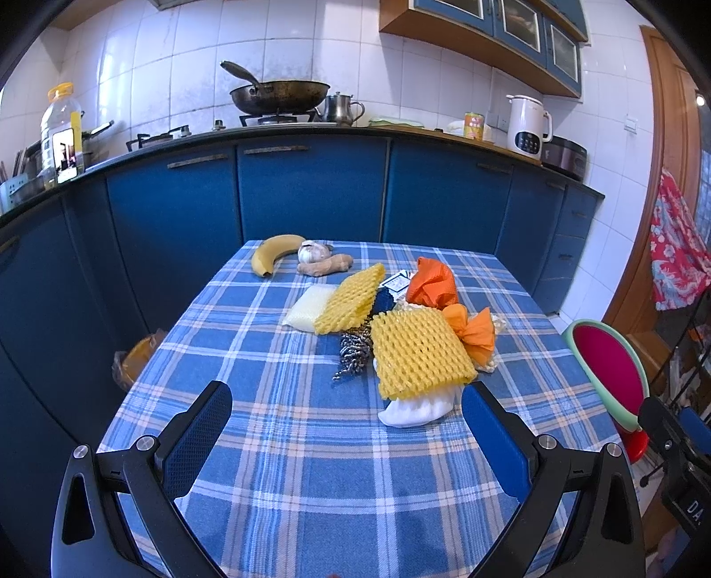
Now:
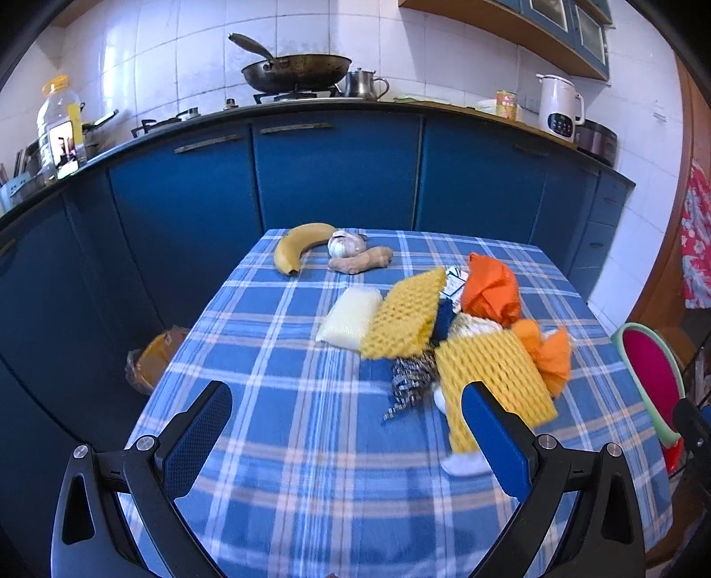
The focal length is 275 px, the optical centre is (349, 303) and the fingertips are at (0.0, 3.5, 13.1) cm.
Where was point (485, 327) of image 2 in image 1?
[416, 309]
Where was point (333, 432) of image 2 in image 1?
[292, 391]
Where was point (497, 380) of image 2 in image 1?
[419, 343]
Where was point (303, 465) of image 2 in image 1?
[266, 415]
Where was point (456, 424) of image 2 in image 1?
[385, 379]
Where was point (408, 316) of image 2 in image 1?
[352, 300]
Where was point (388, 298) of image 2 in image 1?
[338, 289]
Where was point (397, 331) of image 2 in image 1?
[341, 310]
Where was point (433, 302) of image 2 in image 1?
[371, 288]
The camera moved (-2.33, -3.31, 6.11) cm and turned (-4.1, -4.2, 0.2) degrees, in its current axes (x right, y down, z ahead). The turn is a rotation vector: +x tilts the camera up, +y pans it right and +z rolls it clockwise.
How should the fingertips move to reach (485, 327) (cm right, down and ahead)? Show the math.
Match in image 1: (416, 309)
Lens distortion: too large to triangulate
Depth ≈ 21.8 cm
Right of the camera ≈ 11.8 cm
Down from the camera ≈ 2.1 cm
From the fingertips = (right, down, depth) − fingertips = (11.8, 2.1, 21.8) − (0.0, 3.5, 13.1) = (11.8, -1.4, 8.7) cm
Between the fingers? no
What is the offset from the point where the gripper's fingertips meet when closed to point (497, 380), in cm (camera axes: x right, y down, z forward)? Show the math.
Match in image 1: (419, 343)
Lens distortion: too large to triangulate
Depth ≈ 15.6 cm
Right of the camera ≈ 9.7 cm
Down from the camera ≈ 5.0 cm
From the fingertips = (right, down, depth) − fingertips = (9.7, 5.0, 15.6) − (0.0, 3.5, 13.1) = (9.7, 1.5, 2.5) cm
Between the fingers? no
